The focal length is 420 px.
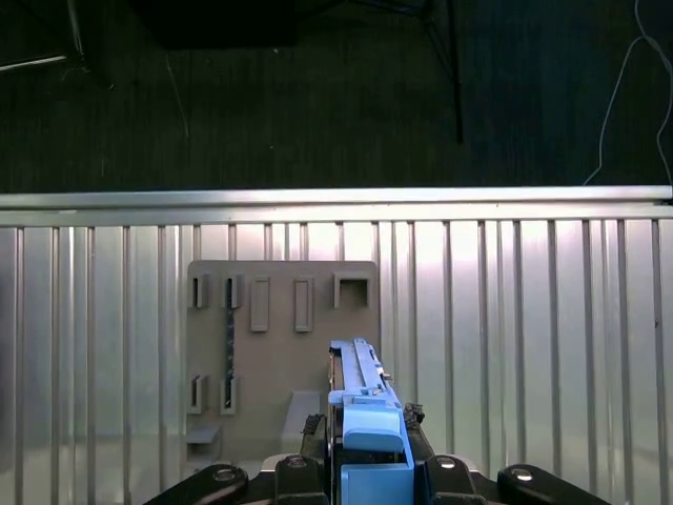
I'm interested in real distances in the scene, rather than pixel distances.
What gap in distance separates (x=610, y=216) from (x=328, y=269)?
12.77 inches

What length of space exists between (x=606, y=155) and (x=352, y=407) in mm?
1483

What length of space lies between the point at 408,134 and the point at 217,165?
0.60 m

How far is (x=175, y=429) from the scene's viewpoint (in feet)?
1.49

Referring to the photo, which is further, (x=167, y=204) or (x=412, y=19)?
(x=412, y=19)

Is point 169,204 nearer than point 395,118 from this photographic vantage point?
Yes

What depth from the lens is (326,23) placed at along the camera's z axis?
129.4 cm

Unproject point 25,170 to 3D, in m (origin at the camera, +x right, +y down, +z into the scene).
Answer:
(-0.962, -0.267, 1.272)

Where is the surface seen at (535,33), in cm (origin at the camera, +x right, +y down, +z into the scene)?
(63.4, -71.3, 131.1)

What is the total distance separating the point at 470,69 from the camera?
1.30m

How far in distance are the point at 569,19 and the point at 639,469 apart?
1377 millimetres

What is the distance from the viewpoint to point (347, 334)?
0.45 m

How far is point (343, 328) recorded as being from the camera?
1.479 ft

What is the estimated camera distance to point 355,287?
453 mm

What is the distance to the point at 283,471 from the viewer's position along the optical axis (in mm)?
101

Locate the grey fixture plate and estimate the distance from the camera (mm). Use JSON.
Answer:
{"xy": [279, 337], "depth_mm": 448}

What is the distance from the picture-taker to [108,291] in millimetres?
458

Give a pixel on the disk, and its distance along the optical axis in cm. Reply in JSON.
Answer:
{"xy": [363, 404], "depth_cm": 13.3}
